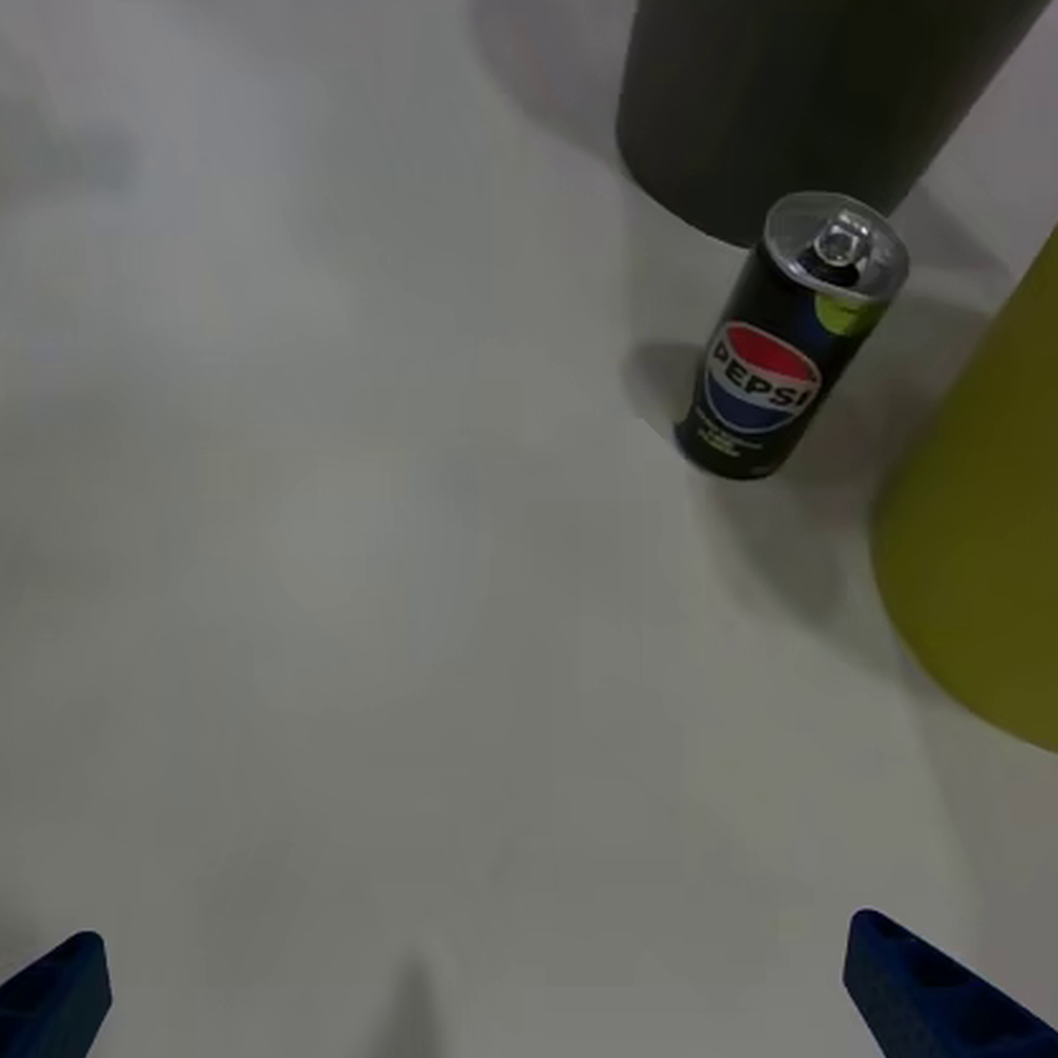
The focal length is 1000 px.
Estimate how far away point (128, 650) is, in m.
0.331
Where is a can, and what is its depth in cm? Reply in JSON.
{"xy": [795, 341], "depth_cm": 35.0}
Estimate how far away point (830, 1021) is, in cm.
32.4
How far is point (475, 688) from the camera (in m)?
0.355
